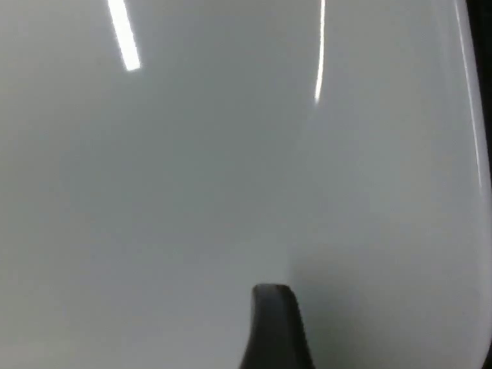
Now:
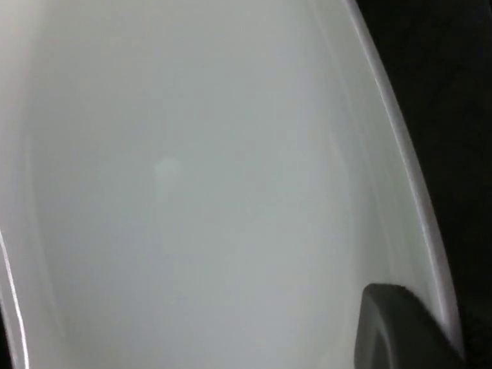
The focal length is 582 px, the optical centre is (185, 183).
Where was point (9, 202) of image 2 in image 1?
out of view
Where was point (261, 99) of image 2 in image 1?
out of view
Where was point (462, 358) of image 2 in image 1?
on the gripper
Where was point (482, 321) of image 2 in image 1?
on the gripper
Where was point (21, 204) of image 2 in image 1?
out of view
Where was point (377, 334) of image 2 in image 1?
on the gripper
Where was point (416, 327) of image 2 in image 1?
on the gripper
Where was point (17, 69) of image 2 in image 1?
out of view
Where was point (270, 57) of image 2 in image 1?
out of view
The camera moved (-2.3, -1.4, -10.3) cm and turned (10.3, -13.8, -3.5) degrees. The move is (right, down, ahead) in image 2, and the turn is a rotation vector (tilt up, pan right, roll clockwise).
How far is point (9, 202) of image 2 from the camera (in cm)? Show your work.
Same point in image 1: out of view, so can't triangulate
Depth by eye ≈ 26.3 cm
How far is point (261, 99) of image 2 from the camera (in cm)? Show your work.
Same point in image 1: out of view, so can't triangulate
Depth by eye ≈ 19.7 cm
